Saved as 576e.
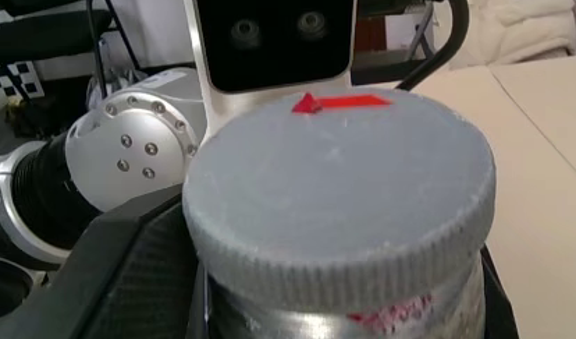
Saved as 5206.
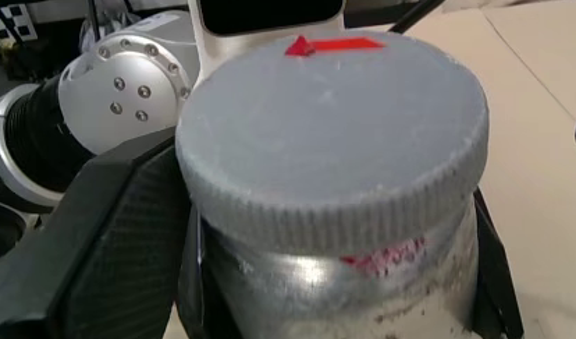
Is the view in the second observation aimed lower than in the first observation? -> yes
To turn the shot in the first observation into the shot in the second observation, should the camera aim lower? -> yes
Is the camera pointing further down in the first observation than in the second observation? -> no
